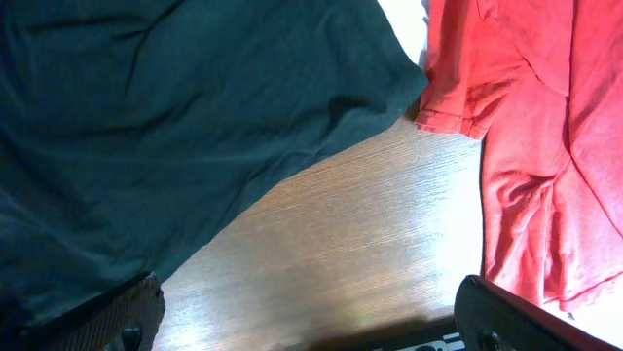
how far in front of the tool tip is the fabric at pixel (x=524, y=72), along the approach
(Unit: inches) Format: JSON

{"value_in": 9.5}

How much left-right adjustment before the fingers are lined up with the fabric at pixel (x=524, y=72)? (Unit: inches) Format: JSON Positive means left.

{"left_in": -8.0}

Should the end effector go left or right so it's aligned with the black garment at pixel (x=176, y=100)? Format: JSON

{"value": "left"}

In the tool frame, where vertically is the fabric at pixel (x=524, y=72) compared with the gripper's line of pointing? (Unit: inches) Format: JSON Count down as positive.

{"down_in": -1.4}

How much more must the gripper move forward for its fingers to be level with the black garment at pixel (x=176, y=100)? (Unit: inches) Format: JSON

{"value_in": 10.9}

